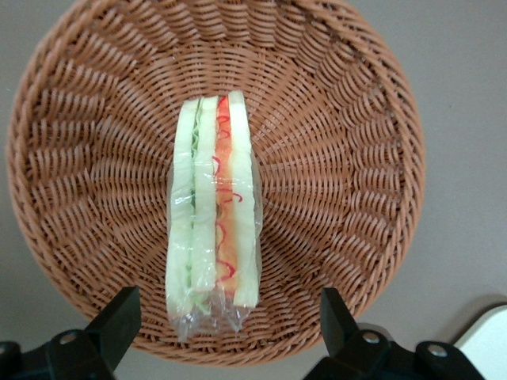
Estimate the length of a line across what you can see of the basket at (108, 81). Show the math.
Real size: about 29.1 cm
Edge pixels: (9, 182), (423, 182)
Apparent size = 423 - 9 = 414 px
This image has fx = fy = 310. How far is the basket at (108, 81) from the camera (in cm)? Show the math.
Depth = focal length * real size / apparent size = 310 * 29.1 / 414 = 21.8 cm
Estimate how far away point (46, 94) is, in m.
0.208
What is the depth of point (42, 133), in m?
0.217
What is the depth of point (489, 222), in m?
0.282
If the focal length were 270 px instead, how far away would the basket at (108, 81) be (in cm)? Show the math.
Depth = focal length * real size / apparent size = 270 * 29.1 / 414 = 19.0 cm
